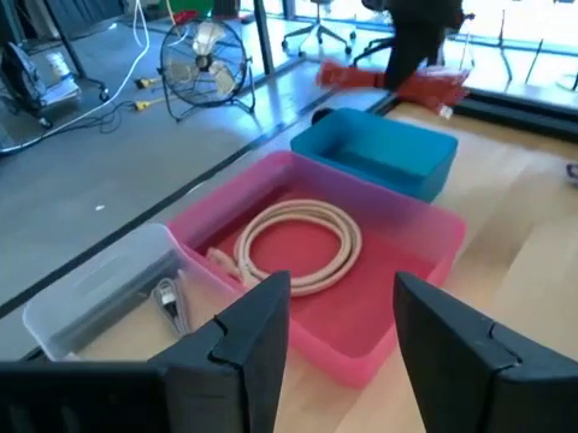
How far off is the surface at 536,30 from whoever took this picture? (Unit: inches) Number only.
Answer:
108.0
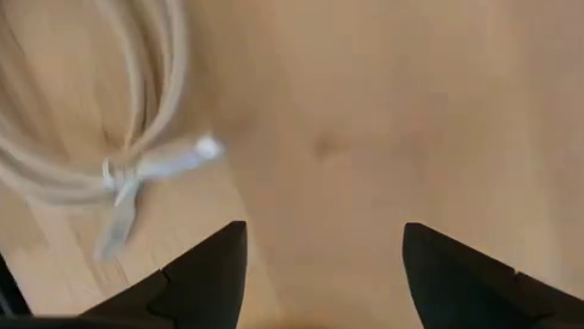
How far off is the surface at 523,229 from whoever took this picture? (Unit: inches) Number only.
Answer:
7.0
